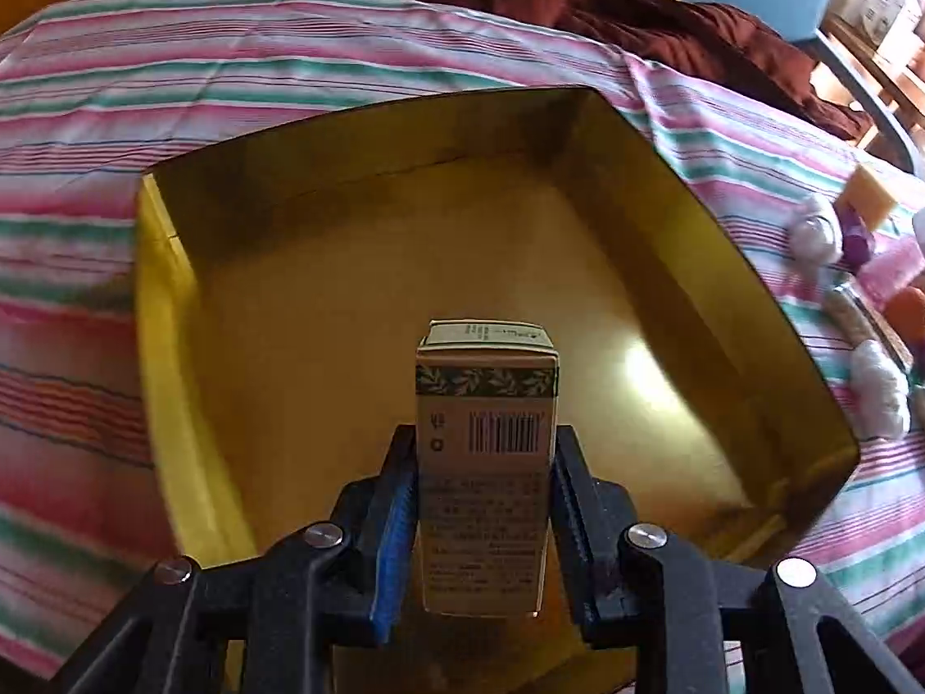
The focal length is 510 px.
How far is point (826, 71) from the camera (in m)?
1.09
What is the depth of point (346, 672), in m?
0.15
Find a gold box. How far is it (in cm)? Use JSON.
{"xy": [183, 258], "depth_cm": 23.9}
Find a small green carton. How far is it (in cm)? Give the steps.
Location: (484, 455)
Opposite edges: (418, 466), (549, 471)
Size in the image = sqrt((549 - 418)^2 + (471 - 466)^2) = 131 px
Physical size ≈ 2.9 cm
Depth = focal length * physical size / size in the image = 510 * 2.9 / 131 = 11.3 cm
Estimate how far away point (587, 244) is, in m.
0.29
